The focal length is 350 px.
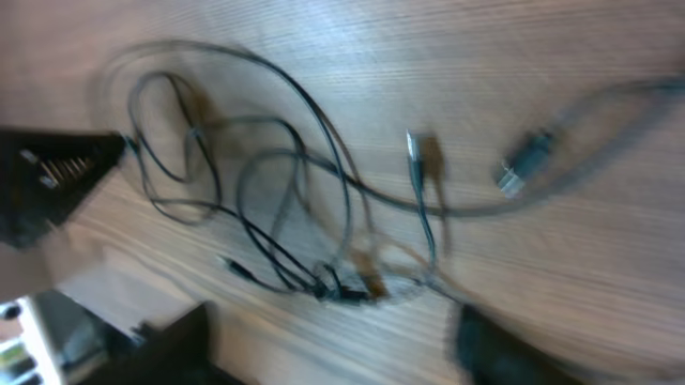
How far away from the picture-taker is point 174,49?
28.9 centimetres

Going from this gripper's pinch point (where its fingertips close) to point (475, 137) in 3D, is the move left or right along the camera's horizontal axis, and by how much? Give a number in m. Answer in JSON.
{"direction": "right", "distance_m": 0.071}

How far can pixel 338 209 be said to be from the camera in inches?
9.59

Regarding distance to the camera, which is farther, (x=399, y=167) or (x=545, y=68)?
(x=399, y=167)

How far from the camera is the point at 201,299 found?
0.40 metres

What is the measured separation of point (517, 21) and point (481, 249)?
0.382 feet

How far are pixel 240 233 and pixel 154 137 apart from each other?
0.448 feet

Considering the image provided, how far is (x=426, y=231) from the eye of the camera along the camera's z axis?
0.21 meters

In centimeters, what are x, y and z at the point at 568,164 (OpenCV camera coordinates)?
(10.7, -1.3, 16.0)

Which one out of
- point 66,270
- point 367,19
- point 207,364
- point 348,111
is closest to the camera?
point 207,364

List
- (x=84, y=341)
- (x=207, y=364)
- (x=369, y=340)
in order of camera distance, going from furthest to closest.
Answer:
(x=84, y=341) > (x=369, y=340) > (x=207, y=364)

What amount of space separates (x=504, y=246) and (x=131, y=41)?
0.36m

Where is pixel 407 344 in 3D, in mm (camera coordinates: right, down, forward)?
(49, 109, 247)

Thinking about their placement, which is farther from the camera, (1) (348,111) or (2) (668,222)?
(1) (348,111)

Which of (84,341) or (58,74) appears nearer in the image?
(58,74)

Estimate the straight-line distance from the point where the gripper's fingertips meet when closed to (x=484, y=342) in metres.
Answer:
0.04

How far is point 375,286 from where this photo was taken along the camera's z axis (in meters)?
0.25

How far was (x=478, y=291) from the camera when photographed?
0.669 feet

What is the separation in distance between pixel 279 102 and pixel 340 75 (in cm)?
5.4

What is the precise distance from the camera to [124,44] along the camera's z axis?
327mm

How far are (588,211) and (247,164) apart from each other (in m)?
0.23

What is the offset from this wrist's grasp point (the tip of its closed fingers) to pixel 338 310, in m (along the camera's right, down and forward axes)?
(0.000, 0.060, 0.181)

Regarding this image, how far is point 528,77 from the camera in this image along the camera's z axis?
0.519ft

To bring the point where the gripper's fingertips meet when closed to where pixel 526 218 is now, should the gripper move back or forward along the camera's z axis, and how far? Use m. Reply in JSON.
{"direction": "forward", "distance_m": 0.082}

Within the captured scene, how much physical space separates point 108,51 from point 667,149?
438mm

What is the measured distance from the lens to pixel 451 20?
0.553ft

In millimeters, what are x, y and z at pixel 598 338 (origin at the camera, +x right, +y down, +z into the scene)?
(133, 75, 175)
